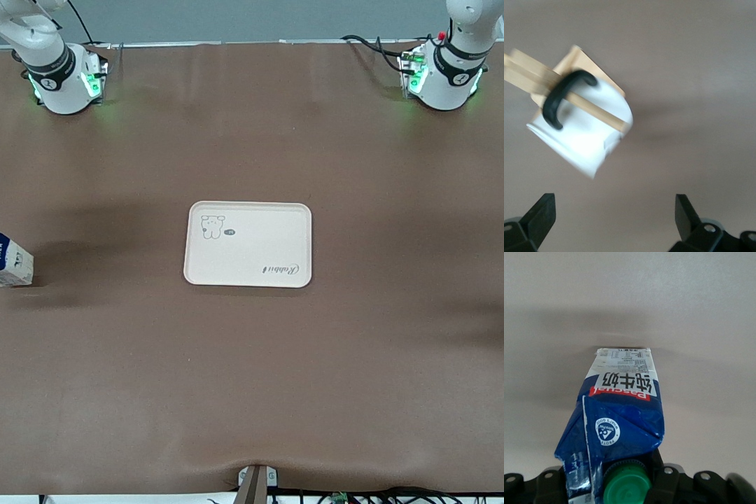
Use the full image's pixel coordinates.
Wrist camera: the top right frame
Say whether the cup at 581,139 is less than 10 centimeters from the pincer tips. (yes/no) Yes
